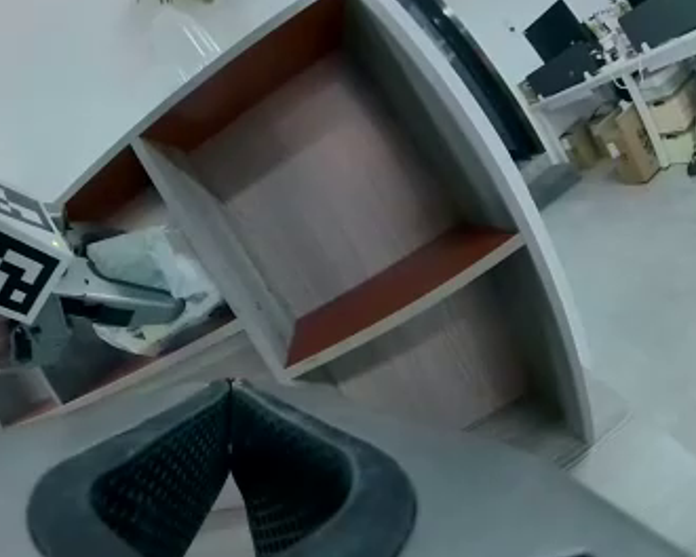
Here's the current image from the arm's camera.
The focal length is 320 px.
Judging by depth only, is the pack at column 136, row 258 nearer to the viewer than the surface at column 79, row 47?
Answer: Yes
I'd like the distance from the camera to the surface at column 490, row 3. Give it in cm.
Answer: Around 255.0 centimeters
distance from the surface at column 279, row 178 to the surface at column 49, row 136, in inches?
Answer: Around 16.1 inches
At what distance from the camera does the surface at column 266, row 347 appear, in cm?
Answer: Around 29.4 centimeters
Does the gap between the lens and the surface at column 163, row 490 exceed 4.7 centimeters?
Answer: Yes
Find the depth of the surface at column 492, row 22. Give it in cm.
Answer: Around 260.2 centimeters
